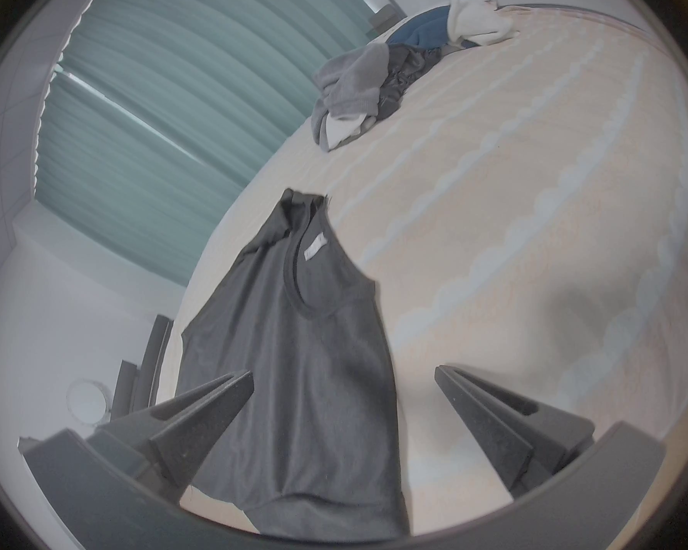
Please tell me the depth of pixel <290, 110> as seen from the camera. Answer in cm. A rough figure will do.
113
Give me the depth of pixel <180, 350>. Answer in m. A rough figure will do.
0.54
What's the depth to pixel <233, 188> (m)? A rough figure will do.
1.47
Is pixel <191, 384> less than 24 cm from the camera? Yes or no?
no
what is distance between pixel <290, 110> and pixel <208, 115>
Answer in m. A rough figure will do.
0.60
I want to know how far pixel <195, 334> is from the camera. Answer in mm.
426
